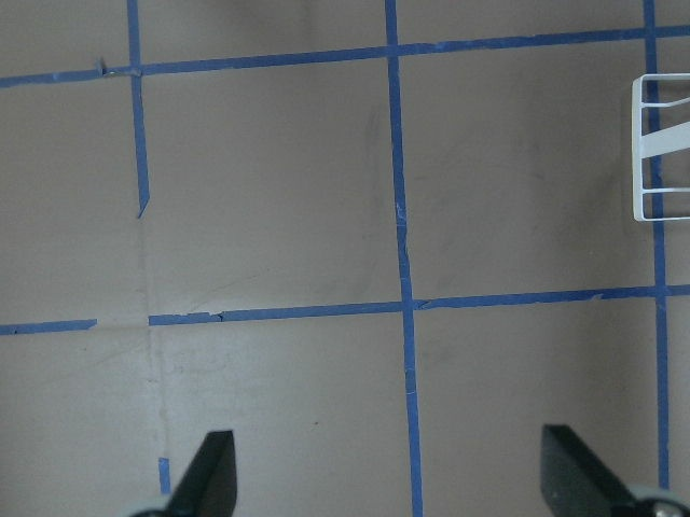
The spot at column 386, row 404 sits 49 centimeters from the camera.
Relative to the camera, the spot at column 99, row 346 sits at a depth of 49 centimeters.
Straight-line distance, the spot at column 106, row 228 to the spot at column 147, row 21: 20 centimeters.
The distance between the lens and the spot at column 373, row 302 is 48 centimeters.
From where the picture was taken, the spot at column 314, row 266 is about 48 centimeters away.
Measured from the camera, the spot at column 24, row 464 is 50 centimeters away.
